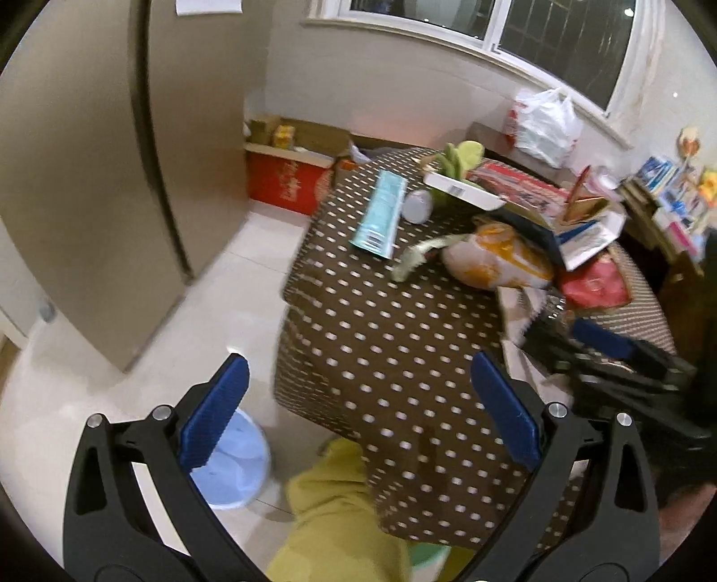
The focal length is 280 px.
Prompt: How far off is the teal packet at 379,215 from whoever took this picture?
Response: The depth is 9.3 inches.

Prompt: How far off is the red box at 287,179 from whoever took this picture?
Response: The depth is 46.8 inches.

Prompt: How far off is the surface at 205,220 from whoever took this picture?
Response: The depth is 34.0 inches.

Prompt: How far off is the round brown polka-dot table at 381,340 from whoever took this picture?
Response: The depth is 6.4 inches.

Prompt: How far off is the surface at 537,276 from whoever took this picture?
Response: The depth is 7.2 inches.

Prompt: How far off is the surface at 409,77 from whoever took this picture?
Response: The depth is 36.0 inches.

